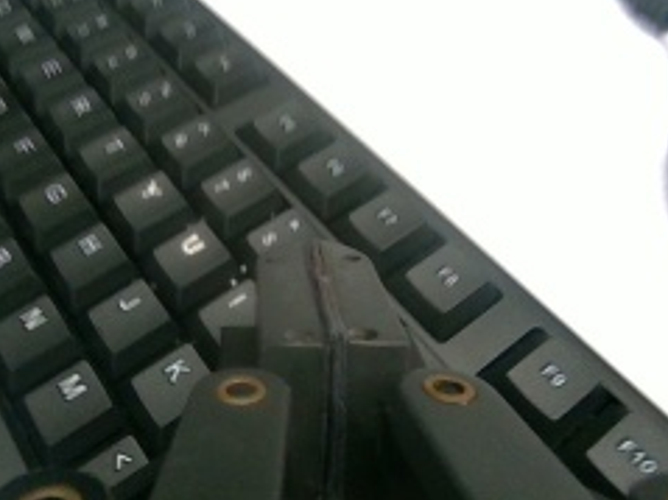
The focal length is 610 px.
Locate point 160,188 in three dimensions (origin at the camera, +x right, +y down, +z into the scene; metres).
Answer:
(-0.042, -0.015, 0.142)

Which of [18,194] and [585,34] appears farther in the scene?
[585,34]

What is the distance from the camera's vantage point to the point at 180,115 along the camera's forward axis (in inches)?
6.18

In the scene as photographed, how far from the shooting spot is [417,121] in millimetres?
191

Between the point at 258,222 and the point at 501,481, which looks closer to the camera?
the point at 501,481

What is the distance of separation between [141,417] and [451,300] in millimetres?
68

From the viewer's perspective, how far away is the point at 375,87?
19.9cm

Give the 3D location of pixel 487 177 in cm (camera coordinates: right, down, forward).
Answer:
(4.3, -2.1, 18.1)

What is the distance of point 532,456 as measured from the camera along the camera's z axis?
6.2cm

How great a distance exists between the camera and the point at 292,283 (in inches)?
3.65

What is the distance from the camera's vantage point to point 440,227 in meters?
0.143

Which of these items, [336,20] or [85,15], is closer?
[85,15]

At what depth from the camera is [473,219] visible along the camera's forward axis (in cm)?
17.2

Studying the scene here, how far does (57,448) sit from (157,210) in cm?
5.7

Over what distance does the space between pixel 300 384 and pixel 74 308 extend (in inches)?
2.84

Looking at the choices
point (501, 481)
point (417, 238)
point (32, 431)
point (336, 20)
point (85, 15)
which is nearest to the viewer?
point (501, 481)

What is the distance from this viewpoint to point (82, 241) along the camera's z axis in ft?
0.436

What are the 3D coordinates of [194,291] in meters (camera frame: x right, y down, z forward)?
(-0.030, 0.009, 0.129)

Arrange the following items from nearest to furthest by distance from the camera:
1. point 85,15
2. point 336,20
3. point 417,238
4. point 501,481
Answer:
point 501,481
point 417,238
point 85,15
point 336,20

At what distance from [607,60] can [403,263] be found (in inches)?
4.96

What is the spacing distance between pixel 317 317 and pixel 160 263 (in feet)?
0.196

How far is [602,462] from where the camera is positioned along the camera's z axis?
115mm

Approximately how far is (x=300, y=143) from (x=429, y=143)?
0.163 feet
